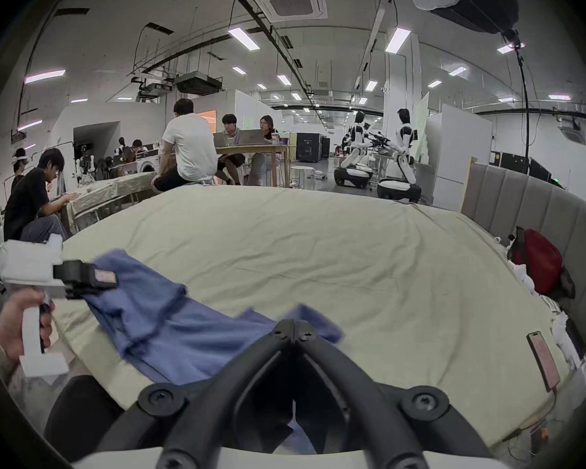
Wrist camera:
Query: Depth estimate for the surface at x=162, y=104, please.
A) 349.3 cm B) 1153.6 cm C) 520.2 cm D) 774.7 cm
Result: C)
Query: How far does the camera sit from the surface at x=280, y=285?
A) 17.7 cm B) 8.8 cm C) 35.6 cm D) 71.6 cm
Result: C)
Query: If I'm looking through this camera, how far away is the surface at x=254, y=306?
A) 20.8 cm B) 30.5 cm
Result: B)
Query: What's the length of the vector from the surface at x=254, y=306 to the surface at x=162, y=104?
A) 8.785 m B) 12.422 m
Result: A)
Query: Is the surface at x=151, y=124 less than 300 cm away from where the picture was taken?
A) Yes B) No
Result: B)
